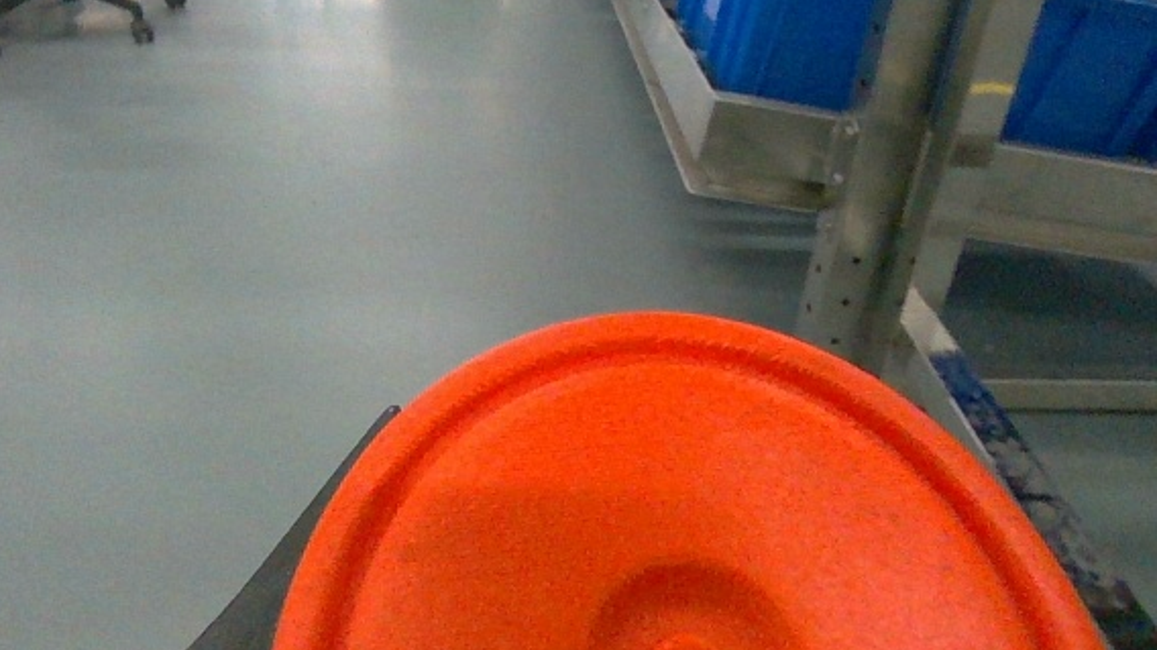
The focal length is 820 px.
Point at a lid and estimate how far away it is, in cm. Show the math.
Pixel: (638, 520)
Opposite edges: (322, 521), (1025, 521)
Size in pixels = 1025 - 322 = 703 px
True size ≈ 6.4 cm
Depth = focal length × true size / size in pixels = 820 × 6.4 / 703 = 7.5 cm
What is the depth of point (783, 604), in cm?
7.4
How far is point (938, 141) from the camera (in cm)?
72.1
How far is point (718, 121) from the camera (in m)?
0.802
